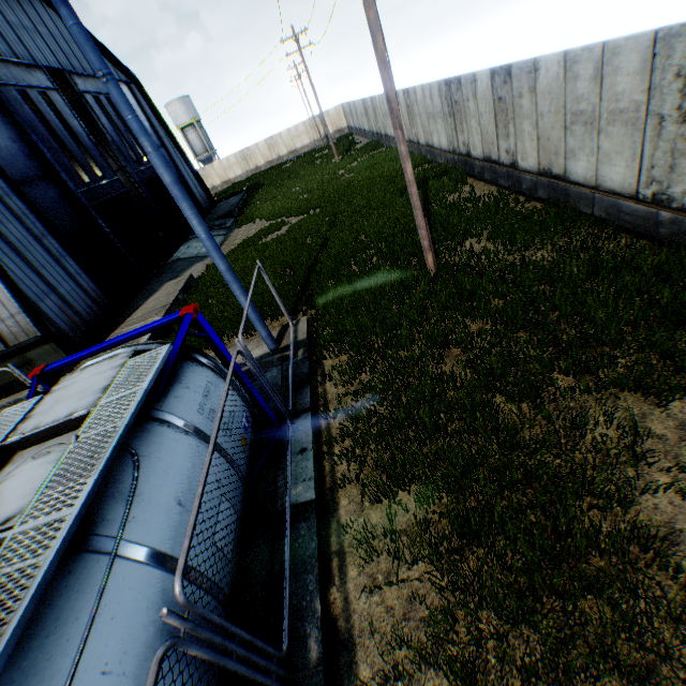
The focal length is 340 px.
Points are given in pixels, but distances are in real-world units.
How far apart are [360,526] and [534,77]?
38.3 feet

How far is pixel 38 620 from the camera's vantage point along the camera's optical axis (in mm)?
2410

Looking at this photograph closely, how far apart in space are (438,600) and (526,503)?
1560mm

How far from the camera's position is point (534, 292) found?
6.99 meters

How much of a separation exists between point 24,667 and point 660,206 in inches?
432

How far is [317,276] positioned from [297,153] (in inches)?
1839

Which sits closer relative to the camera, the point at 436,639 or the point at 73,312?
the point at 436,639

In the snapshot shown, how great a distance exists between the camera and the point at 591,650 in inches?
121

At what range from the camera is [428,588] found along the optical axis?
13.6ft

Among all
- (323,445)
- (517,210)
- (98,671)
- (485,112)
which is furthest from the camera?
(485,112)

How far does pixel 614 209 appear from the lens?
26.7ft

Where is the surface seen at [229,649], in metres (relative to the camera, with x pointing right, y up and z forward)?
(-1.01, -2.75, 3.08)

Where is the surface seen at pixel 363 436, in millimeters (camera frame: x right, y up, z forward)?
(368, -1649, 6031)

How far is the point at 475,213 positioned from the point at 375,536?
34.0 ft

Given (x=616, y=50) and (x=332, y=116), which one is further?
(x=332, y=116)

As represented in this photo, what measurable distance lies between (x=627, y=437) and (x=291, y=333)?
23.9ft

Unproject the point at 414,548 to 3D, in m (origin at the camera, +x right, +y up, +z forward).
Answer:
(0.88, -2.54, 4.24)

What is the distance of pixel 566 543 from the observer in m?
4.00

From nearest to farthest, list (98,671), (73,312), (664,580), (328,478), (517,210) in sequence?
1. (98,671)
2. (664,580)
3. (328,478)
4. (517,210)
5. (73,312)

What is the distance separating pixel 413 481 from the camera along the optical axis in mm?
5117

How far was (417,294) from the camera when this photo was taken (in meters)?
9.07

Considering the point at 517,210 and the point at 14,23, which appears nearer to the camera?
the point at 517,210

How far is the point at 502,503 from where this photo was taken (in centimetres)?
421
